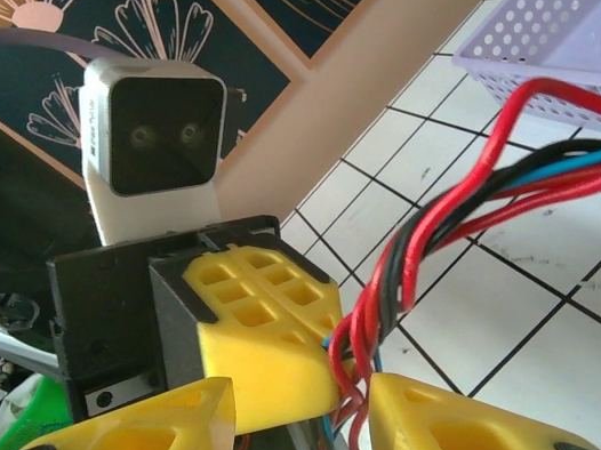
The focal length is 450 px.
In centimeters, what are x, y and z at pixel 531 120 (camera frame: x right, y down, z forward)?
(22.2, -10.0, 43.7)

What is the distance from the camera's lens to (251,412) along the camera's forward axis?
12.1 centimetres

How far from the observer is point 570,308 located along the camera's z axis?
30.7cm

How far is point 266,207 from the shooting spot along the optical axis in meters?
0.74

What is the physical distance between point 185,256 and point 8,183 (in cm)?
10.7

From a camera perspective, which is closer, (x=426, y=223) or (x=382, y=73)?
(x=426, y=223)

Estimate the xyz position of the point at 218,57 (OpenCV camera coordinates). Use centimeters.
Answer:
(-11.6, -23.8, 64.1)

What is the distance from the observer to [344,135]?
730 millimetres

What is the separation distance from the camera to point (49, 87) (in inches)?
23.06

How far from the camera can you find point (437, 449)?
62mm

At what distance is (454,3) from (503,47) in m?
0.32

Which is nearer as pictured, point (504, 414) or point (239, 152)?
point (504, 414)

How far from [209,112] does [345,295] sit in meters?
0.35

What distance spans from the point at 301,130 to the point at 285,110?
41 mm

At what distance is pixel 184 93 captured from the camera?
0.490ft

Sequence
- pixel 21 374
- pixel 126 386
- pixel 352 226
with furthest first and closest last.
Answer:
1. pixel 21 374
2. pixel 352 226
3. pixel 126 386

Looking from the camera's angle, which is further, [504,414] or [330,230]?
[330,230]

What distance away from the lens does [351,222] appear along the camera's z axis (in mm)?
556

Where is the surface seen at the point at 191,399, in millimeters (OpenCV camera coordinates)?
(-20, 31, 80)

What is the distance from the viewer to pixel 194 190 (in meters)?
0.17

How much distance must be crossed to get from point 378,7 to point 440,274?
1.531 ft

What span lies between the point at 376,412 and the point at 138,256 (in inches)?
4.12

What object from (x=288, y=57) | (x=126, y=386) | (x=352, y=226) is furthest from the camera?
(x=288, y=57)
